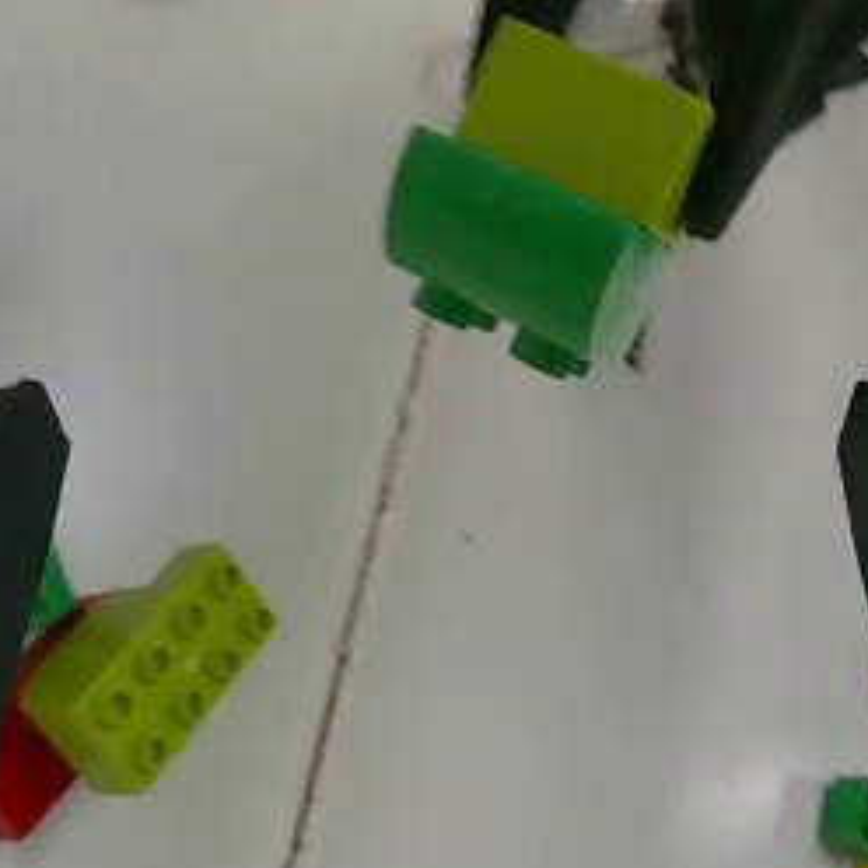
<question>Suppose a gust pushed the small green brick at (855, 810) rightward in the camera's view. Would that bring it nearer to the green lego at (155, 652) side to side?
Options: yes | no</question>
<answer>no</answer>
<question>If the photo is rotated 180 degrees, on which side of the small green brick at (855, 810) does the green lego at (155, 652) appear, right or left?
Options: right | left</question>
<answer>right</answer>
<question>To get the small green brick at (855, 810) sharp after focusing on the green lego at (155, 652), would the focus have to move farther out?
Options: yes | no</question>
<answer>yes</answer>
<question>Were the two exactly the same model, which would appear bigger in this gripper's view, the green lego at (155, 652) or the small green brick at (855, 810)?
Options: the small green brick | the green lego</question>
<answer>the green lego</answer>
